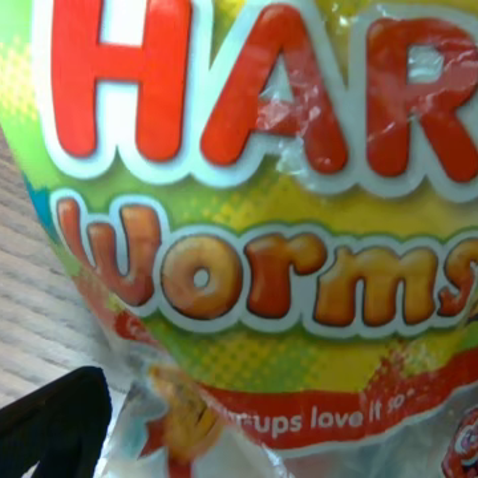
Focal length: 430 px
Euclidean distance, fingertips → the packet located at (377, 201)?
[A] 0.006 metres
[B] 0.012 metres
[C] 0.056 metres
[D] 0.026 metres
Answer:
C
